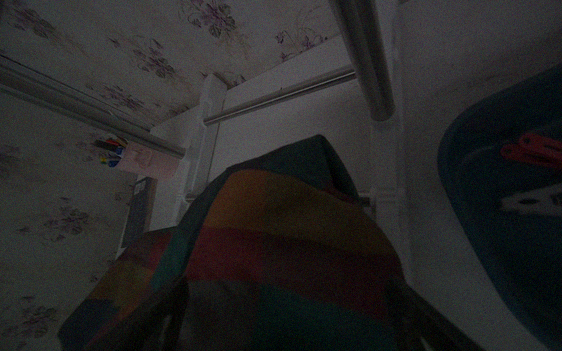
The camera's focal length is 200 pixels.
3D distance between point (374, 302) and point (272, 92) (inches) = 14
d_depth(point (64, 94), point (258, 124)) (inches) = 6
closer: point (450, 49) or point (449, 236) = point (449, 236)
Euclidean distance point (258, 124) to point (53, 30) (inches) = 18
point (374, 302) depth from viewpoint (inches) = 4
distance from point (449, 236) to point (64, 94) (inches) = 35
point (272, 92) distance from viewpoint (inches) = 15
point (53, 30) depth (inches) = 16
